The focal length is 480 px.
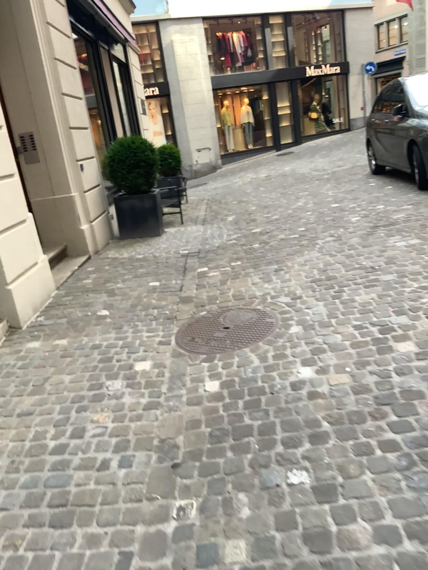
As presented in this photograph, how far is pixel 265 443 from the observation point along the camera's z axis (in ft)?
6.71

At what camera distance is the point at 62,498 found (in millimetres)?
1915

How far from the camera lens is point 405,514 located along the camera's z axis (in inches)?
61.6

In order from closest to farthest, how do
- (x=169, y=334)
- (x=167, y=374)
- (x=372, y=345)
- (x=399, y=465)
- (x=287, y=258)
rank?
1. (x=399, y=465)
2. (x=372, y=345)
3. (x=167, y=374)
4. (x=169, y=334)
5. (x=287, y=258)

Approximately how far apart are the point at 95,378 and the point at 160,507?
1.12 m

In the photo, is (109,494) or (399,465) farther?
(109,494)

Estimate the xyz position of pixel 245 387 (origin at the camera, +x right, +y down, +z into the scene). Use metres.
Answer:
(0.17, 0.56, 2.49)

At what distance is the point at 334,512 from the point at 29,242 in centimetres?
310

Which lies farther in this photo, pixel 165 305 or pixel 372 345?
pixel 165 305

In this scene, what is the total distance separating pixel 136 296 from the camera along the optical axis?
411 cm

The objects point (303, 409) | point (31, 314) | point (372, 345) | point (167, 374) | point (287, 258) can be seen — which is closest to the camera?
point (303, 409)

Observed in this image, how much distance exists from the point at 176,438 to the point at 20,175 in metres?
2.68

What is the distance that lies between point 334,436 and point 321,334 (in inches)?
36.9

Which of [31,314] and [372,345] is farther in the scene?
[31,314]

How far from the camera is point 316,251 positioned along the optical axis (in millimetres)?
4367

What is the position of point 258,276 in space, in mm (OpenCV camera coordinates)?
(389, -23, 4094)

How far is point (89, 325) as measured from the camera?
3.59 meters

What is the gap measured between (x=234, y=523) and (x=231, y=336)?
1.50 metres

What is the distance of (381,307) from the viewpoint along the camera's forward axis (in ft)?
9.86

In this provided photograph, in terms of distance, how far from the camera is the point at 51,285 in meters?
4.26

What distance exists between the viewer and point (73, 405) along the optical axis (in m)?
2.54

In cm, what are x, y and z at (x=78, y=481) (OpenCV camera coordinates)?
(-56, 84, 200)

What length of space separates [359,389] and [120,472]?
3.73ft
